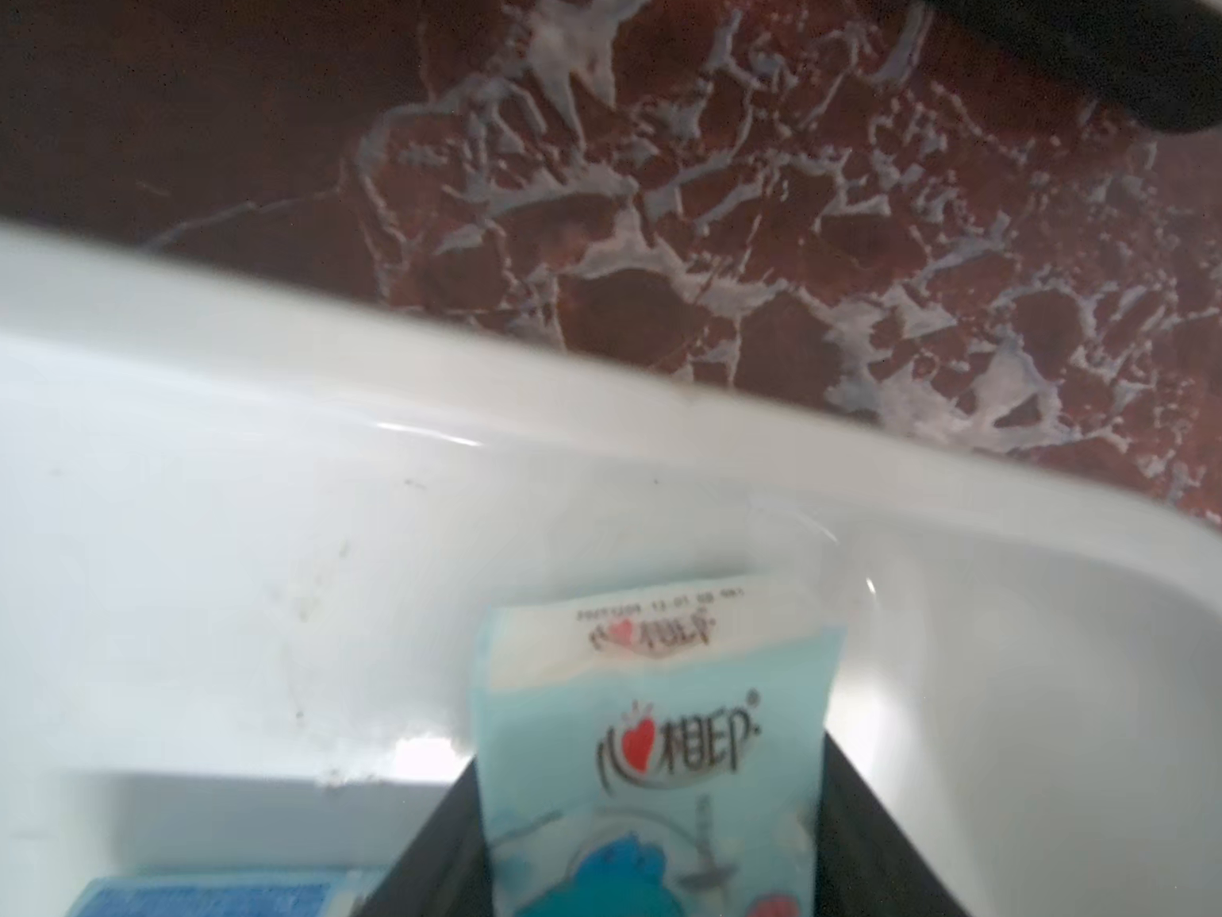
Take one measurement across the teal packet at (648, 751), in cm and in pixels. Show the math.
Real size ≈ 4.4 cm
Endpoints: (476, 751), (822, 751)
Apparent size = 822 - 476 = 346 px
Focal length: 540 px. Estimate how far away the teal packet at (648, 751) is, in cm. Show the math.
Depth = focal length * real size / apparent size = 540 * 4.4 / 346 = 6.9 cm
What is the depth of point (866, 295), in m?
0.105
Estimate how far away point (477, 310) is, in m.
0.095
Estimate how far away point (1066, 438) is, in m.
0.116
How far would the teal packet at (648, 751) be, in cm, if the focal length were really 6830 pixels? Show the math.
Depth = focal length * real size / apparent size = 6830 * 4.4 / 346 = 86.9 cm
